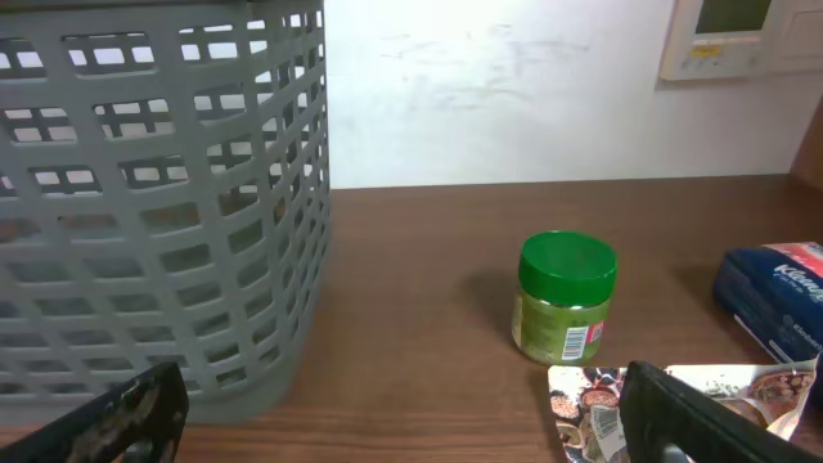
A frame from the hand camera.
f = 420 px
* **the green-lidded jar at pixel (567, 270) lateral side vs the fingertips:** right
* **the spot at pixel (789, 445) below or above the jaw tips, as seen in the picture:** below
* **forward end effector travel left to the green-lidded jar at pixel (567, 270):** 16.9 cm
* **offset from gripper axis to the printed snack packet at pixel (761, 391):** right 19.1 cm / down 10.1 cm
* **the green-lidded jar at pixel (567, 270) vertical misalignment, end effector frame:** down 6.8 cm
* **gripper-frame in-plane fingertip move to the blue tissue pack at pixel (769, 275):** right 27.2 cm / down 9.0 cm
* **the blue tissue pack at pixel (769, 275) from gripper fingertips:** 35.0 cm
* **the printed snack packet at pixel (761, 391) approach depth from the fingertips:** 9.7 cm
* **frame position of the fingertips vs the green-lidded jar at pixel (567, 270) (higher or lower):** lower
